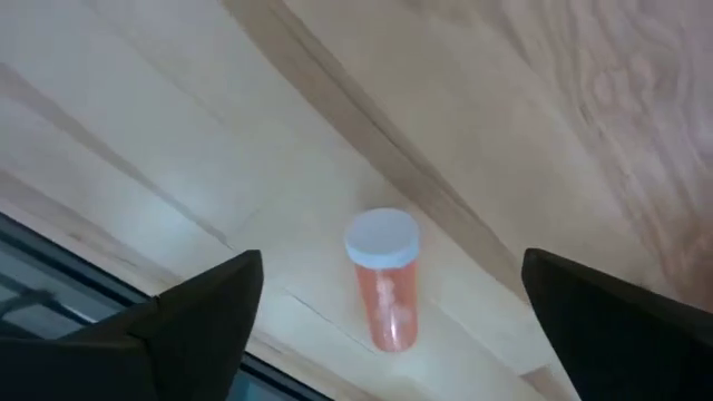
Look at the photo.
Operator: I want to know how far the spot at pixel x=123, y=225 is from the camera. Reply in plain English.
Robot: The z-distance from the camera to the spot at pixel x=123, y=225 is 14.9 centimetres.
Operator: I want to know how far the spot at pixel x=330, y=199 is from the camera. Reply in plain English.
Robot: The z-distance from the camera to the spot at pixel x=330, y=199 is 14.0 centimetres.
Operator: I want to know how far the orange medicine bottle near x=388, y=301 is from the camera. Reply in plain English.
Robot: The z-distance from the camera to the orange medicine bottle near x=388, y=301 is 13.6 centimetres.
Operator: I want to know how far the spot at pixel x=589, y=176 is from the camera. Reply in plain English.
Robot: The z-distance from the camera to the spot at pixel x=589, y=176 is 13.2 centimetres.
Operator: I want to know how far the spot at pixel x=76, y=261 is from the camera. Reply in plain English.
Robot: The z-distance from the camera to the spot at pixel x=76, y=261 is 15.8 centimetres.
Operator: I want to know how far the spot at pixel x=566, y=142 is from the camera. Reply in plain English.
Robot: The z-distance from the camera to the spot at pixel x=566, y=142 is 12.4 centimetres.
